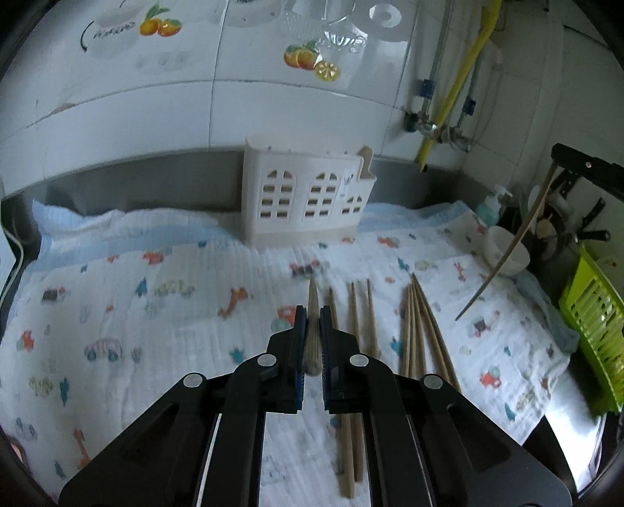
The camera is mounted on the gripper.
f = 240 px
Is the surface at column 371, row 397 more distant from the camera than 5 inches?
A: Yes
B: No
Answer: B: No
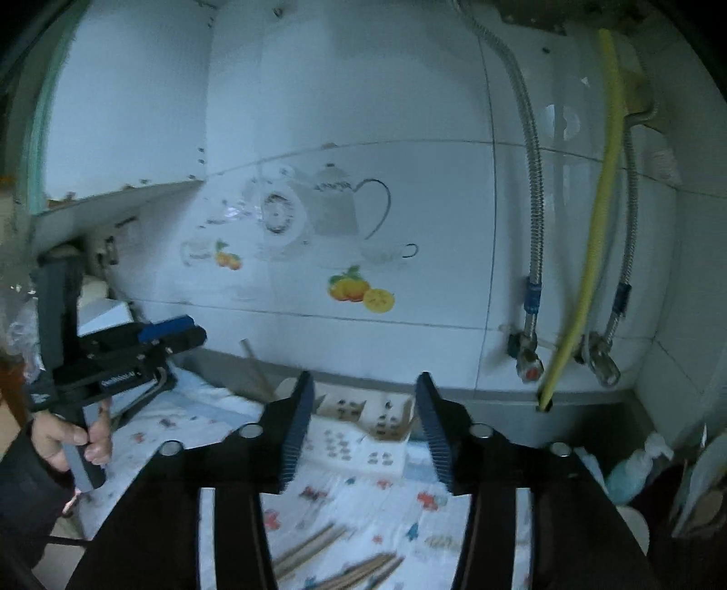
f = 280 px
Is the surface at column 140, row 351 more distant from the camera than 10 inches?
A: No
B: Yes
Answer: A: No
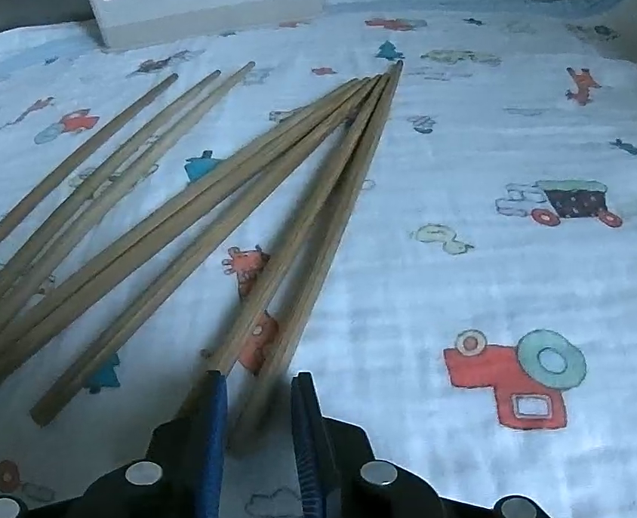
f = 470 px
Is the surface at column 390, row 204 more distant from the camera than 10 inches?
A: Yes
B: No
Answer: B: No
